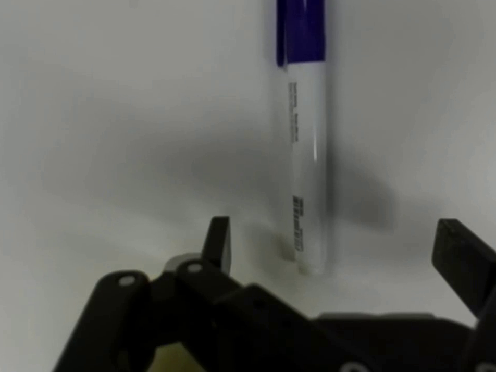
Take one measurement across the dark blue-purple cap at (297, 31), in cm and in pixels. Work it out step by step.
Actual span ≈ 1.9 cm
Opposite edges: (276, 31), (324, 31)
Span in the image = 324 − 276 = 48 px
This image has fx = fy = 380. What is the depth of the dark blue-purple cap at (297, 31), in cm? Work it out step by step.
Distance from the camera = focal length × actual span / span in the image = 380 × 1.9 / 48 = 15.0 cm
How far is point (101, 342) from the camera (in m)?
0.085
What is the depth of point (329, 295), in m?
0.192
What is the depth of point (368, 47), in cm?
15.9
